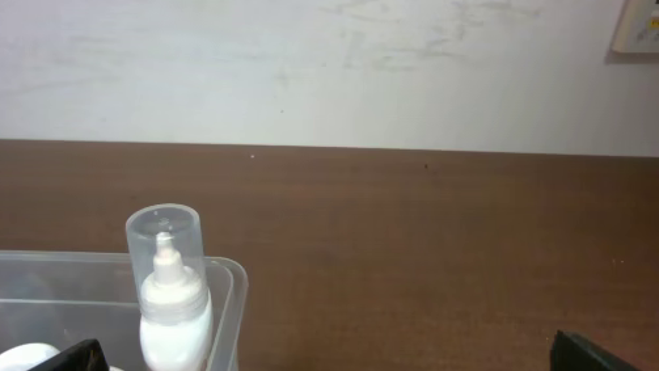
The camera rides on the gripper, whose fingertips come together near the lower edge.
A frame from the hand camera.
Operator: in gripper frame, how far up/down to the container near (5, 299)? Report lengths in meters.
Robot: down 0.084
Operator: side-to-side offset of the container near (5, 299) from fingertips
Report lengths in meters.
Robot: left 0.184
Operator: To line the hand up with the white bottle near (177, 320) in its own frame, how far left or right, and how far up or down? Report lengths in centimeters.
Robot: left 5.9 and down 5.1
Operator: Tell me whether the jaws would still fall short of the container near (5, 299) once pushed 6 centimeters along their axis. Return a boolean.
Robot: true
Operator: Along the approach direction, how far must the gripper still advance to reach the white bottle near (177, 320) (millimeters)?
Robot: 75
